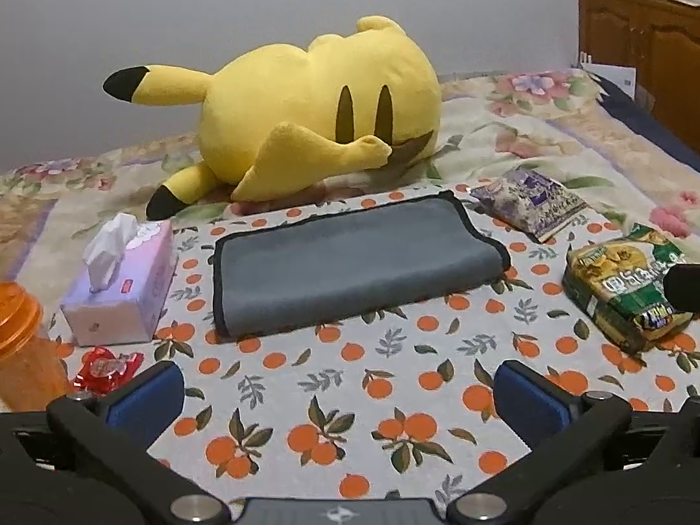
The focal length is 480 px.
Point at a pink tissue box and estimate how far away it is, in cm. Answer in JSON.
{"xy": [122, 312], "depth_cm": 43.8}
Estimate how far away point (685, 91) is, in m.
1.239
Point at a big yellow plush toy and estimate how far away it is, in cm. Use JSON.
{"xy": [310, 92], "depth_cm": 69.1}
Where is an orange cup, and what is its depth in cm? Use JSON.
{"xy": [0, 338], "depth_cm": 27.9}
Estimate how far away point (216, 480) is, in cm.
32.2
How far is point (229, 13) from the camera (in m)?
1.535
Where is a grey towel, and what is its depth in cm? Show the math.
Pixel: (324, 268)
Opposite edges: (214, 292), (480, 234)
Span in pixels = √((480 - 214)² + (292 - 234)²) = 272 px
Physical span ≈ 30.4 cm
Distance from the camera = focal length × physical span / span in pixels = 480 × 30.4 / 272 = 53.6 cm
